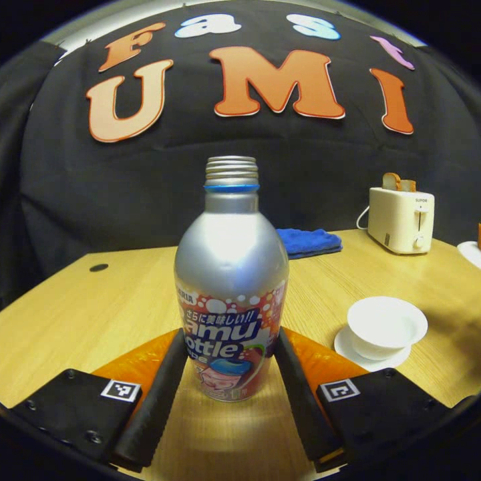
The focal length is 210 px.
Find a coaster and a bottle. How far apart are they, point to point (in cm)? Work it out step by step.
Coaster: at (343, 346), depth ≈ 16.0 cm
Bottle: at (230, 256), depth ≈ 8.3 cm
Gap across the image ≈ 15.4 cm
Depth gap = 16.0 − 8.3 = 7.7 cm
Total distance = √(gap across the image² + depth gap²) = √(15.4² + 7.7²) = 17.2 cm
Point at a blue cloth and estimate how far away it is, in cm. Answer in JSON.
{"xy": [316, 242], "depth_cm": 42.2}
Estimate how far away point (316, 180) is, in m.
0.501
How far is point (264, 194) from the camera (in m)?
0.518
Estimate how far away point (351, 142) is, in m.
0.447
